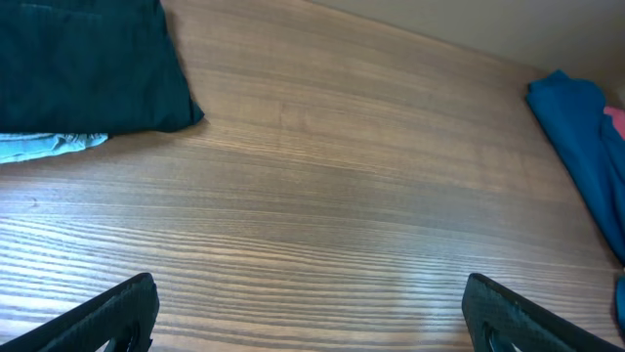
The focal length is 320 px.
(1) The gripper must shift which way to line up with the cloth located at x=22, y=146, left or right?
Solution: Should be left.
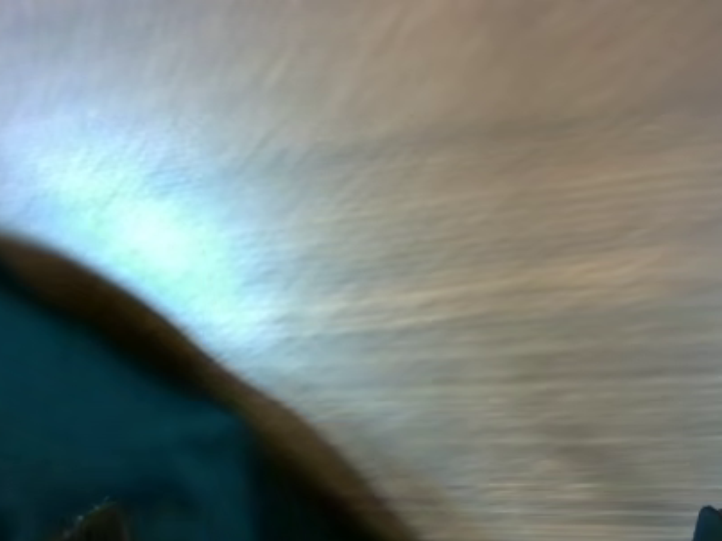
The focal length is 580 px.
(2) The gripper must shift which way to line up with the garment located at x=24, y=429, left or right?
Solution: Should be left.
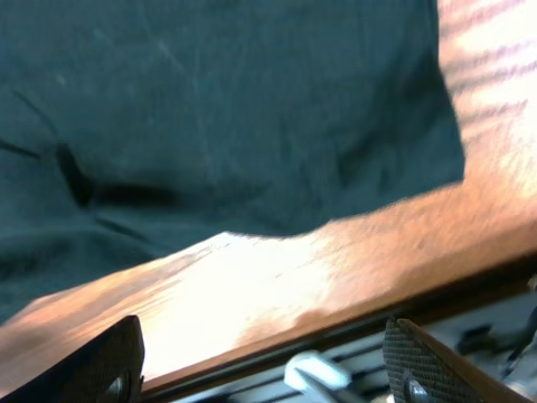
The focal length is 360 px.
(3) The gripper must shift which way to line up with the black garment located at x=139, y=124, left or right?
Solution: Should be left.
